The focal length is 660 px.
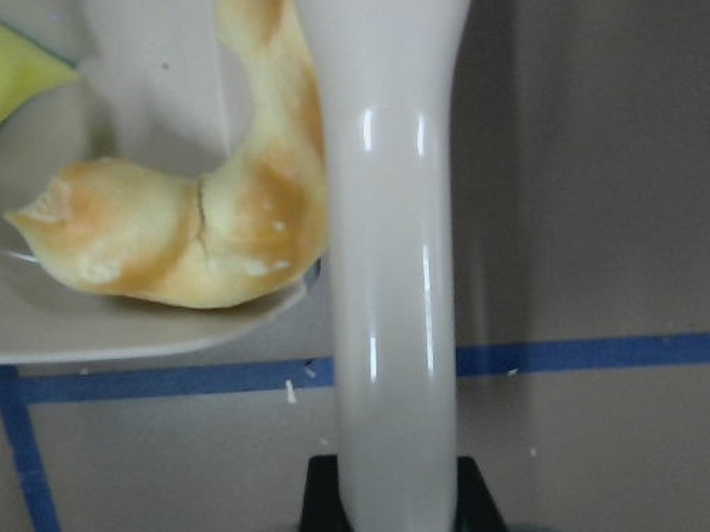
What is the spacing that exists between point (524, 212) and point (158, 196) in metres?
0.098

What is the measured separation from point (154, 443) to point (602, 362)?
142 mm

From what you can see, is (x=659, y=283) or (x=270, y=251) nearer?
(x=270, y=251)

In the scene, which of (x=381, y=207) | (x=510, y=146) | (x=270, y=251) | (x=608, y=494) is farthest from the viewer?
(x=608, y=494)

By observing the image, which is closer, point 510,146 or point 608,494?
point 510,146

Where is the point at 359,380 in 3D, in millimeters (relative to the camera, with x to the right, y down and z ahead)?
(1, 22, 124)

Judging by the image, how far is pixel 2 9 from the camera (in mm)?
170

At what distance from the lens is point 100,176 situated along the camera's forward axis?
5.95 inches

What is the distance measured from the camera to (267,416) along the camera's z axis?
207 mm

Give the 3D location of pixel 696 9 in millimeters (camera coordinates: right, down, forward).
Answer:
(85, -64, 165)

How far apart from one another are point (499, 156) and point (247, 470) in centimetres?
12.6

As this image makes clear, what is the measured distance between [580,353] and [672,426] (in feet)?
0.123

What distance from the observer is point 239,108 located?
176 millimetres

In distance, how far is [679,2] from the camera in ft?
0.540

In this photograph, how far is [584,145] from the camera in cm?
17.7

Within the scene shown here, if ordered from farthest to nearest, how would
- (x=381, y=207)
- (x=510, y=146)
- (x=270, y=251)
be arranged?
(x=510, y=146) > (x=270, y=251) > (x=381, y=207)

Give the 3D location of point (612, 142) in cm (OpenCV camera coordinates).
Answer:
(6.8, -3.3, 17.6)

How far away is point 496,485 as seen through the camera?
21.1 centimetres

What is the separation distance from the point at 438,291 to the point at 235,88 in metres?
0.087

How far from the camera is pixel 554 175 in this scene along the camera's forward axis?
18.0 centimetres

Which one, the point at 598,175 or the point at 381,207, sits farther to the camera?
the point at 598,175

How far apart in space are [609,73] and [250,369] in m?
0.131

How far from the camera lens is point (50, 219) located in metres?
0.150
